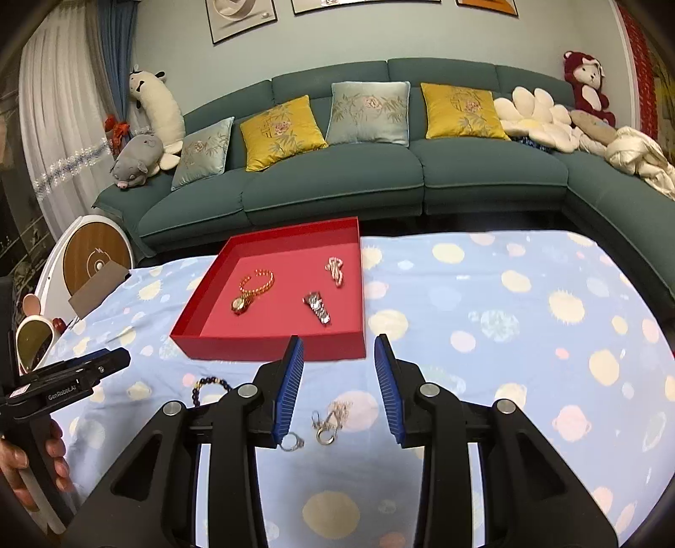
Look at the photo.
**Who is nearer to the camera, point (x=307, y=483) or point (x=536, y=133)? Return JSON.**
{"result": "point (x=307, y=483)"}

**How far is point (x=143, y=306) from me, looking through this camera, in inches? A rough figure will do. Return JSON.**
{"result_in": 16}

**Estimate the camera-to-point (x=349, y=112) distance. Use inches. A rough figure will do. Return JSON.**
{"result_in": 43}

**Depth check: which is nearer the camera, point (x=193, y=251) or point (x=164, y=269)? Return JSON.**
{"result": "point (x=164, y=269)"}

